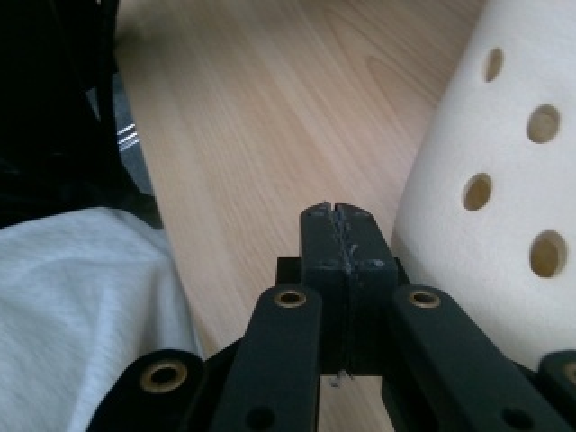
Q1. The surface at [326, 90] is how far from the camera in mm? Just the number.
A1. 192

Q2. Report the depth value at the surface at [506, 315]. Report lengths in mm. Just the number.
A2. 77

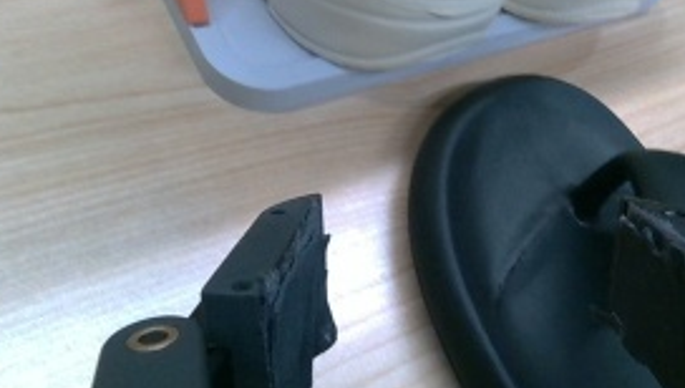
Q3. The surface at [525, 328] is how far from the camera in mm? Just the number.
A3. 157

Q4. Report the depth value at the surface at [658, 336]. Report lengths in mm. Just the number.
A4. 83

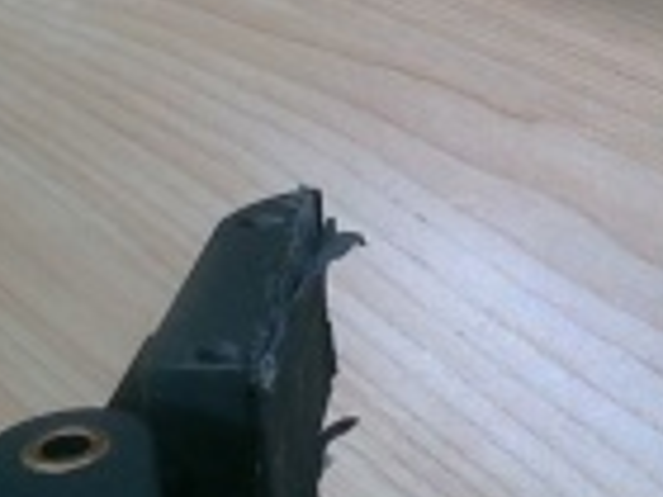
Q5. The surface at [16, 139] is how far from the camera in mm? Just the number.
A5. 291

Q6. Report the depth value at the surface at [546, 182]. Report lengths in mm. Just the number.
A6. 220

